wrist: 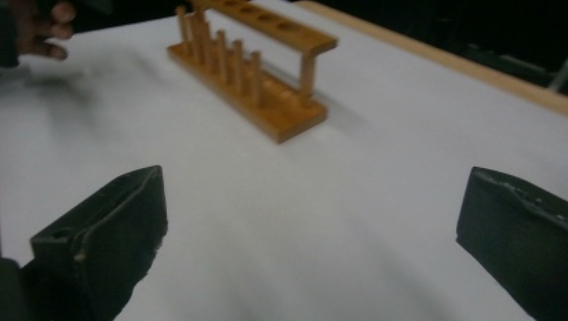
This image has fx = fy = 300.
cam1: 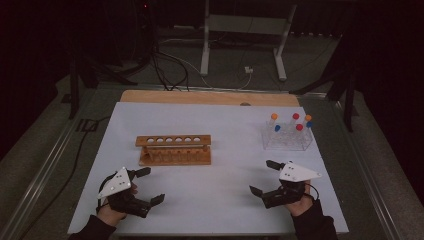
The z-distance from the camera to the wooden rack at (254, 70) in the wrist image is 274mm.
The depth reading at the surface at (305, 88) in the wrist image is 286mm.
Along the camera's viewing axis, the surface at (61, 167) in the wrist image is 255mm out.
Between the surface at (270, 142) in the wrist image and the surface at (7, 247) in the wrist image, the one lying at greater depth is the surface at (270, 142) in the wrist image.
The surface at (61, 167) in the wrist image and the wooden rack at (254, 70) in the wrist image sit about 189mm from each other.
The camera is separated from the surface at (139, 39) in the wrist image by 460mm.
